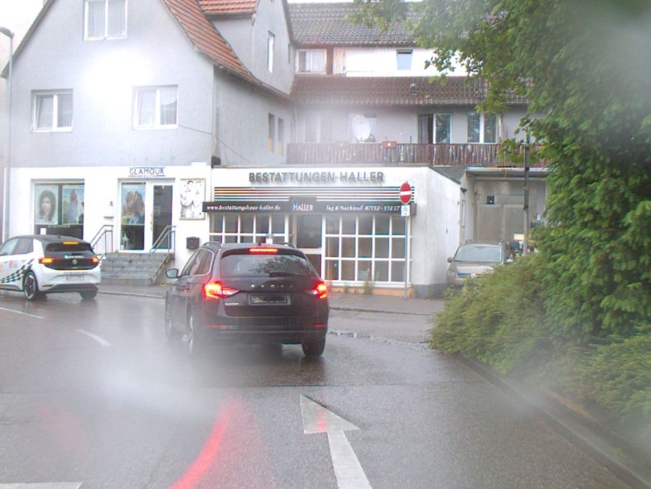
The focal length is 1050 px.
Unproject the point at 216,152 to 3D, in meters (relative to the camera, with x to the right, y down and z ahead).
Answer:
(-3.53, -2.83, 34.13)

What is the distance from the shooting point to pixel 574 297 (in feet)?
30.3

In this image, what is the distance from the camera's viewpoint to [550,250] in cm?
1008

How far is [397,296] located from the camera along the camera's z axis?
3064 cm

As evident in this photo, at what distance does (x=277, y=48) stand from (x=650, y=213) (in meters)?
34.3

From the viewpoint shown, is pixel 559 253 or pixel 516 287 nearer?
pixel 559 253

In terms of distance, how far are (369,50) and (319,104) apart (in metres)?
3.19

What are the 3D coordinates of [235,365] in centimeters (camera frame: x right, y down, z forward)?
(-110, 140, 1284)

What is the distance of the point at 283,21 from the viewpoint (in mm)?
42061

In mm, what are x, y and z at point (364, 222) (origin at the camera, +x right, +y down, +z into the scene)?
(1369, -733, 37347)

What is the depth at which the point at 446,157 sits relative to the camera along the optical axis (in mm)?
41222

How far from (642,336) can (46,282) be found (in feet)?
65.5

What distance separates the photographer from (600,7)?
9223mm

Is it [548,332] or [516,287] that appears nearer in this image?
[548,332]

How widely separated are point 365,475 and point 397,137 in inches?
1428

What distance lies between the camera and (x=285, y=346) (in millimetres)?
12955

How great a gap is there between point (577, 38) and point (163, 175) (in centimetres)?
2642

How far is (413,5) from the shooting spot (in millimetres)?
18327

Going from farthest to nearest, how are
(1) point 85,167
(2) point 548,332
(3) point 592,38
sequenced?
1. (1) point 85,167
2. (2) point 548,332
3. (3) point 592,38

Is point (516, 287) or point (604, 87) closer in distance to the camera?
point (604, 87)

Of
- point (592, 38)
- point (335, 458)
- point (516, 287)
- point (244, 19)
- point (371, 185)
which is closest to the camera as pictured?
point (335, 458)

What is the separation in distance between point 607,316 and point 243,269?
17.3 ft

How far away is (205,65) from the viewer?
112 ft
